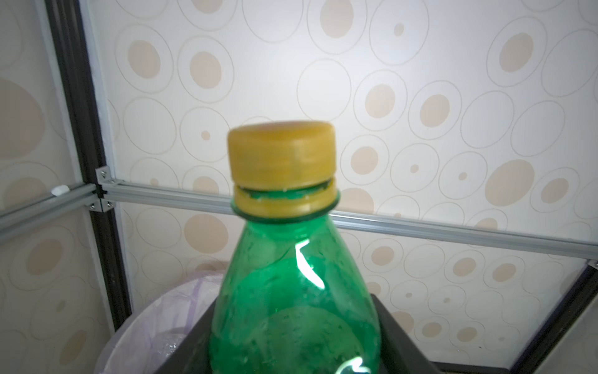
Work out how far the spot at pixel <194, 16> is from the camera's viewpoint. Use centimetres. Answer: 36.2 centimetres
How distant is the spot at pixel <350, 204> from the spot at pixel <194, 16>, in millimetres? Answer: 452 millimetres
